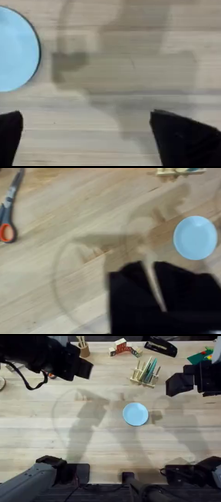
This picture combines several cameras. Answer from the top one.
Quick one: depth of the spot at pixel (98, 8)? Roughly is fine. 37 cm
Less than 16 cm from the camera: is that where the spot at pixel (109, 71) is? No
Distance of the spot at pixel (59, 46) from camera < 90 cm? Yes
At what distance from the camera does the spot at pixel (101, 119) appear? Roughly is fine. 41 cm
Say the depth of the spot at pixel (27, 18). Roughly is fine. 37 cm
What distance separates the spot at pixel (183, 28) from the camera? Roughly is fine. 38 cm
Where along the depth axis is the spot at pixel (130, 47), counting from the camera? Roughly is fine. 39 cm
